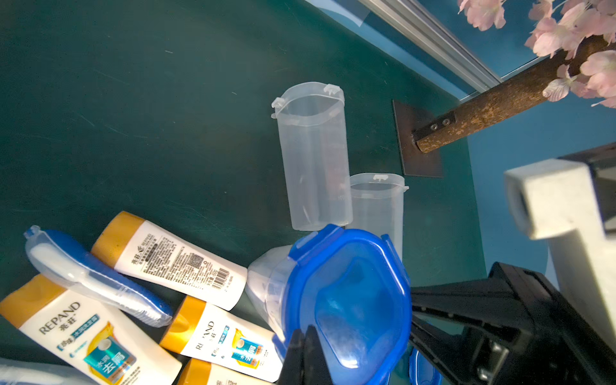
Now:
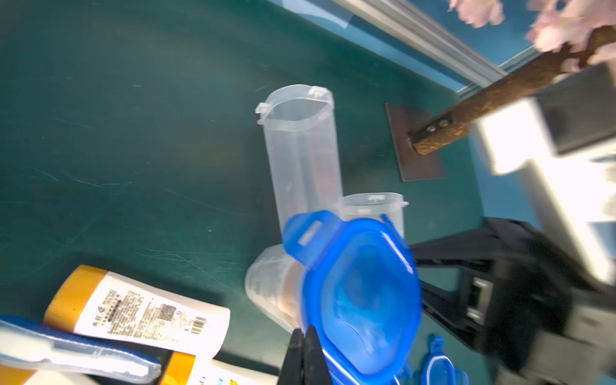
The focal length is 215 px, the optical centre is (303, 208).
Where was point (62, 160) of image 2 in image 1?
[99, 110]
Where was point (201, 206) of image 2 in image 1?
[220, 170]
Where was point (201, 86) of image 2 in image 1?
[226, 61]
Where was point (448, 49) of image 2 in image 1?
[454, 54]
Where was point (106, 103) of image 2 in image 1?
[141, 65]
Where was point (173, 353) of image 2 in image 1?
[186, 297]
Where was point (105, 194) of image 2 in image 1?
[134, 146]
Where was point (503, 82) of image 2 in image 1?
[503, 86]
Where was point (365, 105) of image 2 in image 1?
[374, 99]
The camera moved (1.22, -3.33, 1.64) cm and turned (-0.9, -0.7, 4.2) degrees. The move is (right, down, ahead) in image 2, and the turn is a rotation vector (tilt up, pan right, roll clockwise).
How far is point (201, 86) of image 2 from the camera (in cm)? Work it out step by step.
In image 1: (226, 61)
Lens distortion: small, but non-square pixels can throw off triangulation
Estimated depth: about 23.3 cm
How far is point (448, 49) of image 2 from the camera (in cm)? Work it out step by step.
In image 1: (454, 54)
Lens distortion: small, but non-square pixels can throw off triangulation
Estimated depth: about 36.9 cm
